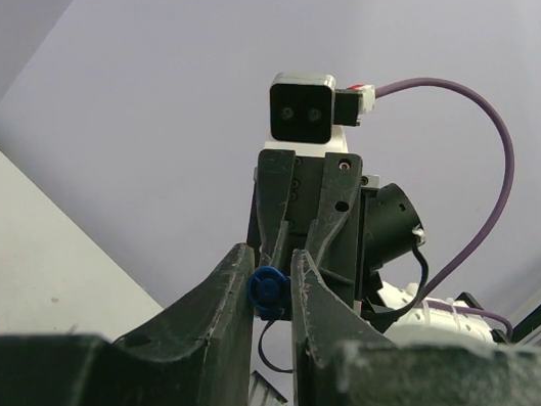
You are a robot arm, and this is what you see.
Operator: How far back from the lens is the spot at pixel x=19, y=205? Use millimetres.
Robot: 775 mm.
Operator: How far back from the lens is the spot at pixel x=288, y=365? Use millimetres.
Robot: 881 mm.
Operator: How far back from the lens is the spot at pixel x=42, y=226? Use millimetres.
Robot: 776 mm.
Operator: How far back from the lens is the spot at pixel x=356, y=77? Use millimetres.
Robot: 774 mm.
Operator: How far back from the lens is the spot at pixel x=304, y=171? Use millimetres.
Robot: 270 mm.
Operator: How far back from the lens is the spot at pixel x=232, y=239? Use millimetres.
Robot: 853 mm.
